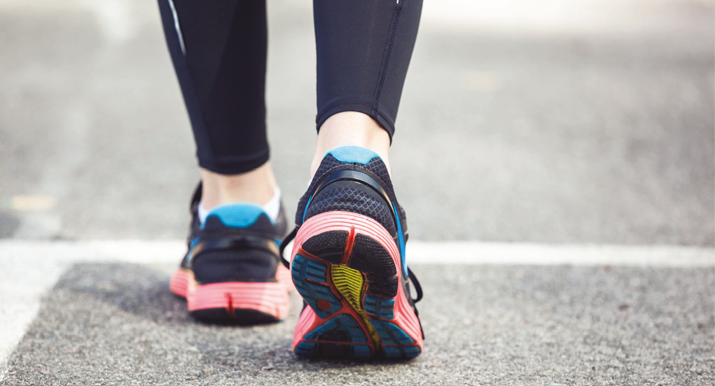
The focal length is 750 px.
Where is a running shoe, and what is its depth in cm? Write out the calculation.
Position in the image: (352, 263)
Endpoints: (342, 147), (361, 359)
Span in pixels = √((361 − 342)² + (359 − 147)²) = 213 px
True span ≈ 16.5 cm
Distance from the camera = focal length × true span ÷ span in pixels = 750 × 16.5 ÷ 213 = 58.1 cm
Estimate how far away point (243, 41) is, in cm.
71.3
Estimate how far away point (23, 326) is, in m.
0.708
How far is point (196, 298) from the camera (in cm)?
74.5
